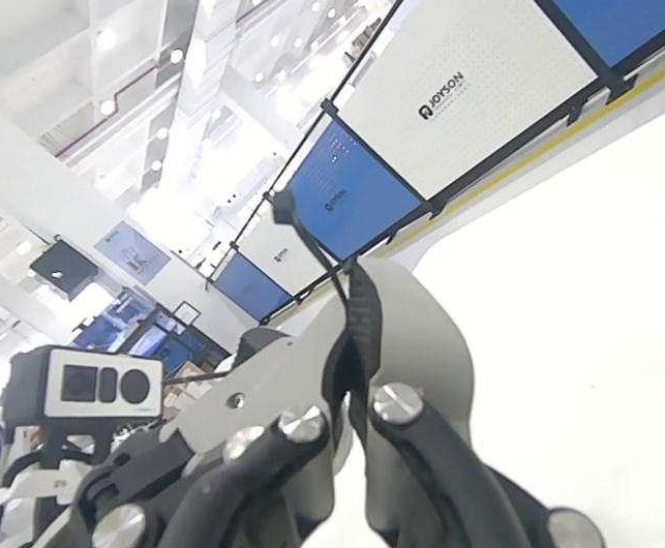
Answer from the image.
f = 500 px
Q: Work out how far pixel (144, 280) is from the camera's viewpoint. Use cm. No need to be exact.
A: 475 cm
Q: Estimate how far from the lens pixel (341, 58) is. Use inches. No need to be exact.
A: 327 in
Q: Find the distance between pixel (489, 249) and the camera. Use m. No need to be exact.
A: 0.51 m
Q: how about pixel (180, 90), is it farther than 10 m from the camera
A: no
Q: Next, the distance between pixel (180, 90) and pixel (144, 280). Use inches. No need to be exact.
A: 183 in
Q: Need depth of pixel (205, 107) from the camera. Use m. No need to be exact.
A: 8.10 m
